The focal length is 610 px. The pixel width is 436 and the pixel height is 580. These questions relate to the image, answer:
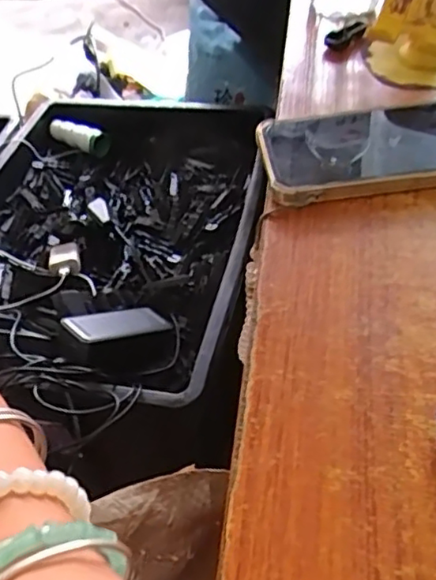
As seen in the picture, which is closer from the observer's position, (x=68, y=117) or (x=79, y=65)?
(x=68, y=117)

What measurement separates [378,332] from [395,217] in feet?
0.305

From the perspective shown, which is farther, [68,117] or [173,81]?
[173,81]

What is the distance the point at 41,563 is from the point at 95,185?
0.879 m

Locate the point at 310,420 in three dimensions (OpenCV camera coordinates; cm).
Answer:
(4.0, 5.7, 26.5)

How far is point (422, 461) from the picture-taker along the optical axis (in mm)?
249

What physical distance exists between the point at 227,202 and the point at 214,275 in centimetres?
16.3

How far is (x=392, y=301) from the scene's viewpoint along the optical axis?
31.0cm

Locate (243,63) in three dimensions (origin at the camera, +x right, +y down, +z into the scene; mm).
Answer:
(44, -385, 1055)

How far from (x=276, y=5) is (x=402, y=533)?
2.289ft

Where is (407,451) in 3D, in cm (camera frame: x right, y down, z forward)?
(7.9, 6.7, 25.2)

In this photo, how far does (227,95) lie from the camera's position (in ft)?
3.597

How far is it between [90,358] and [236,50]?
0.642m

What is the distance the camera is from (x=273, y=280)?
1.062 ft

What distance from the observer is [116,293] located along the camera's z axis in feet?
2.489

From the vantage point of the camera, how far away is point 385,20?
46.4 centimetres

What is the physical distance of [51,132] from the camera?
1070 millimetres

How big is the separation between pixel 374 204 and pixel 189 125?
0.714m

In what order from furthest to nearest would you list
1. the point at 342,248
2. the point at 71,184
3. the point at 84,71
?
1. the point at 84,71
2. the point at 71,184
3. the point at 342,248

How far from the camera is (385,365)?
0.928ft

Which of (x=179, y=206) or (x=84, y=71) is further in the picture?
(x=84, y=71)

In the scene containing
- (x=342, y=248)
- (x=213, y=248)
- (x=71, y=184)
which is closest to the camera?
(x=342, y=248)

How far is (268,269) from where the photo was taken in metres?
0.330
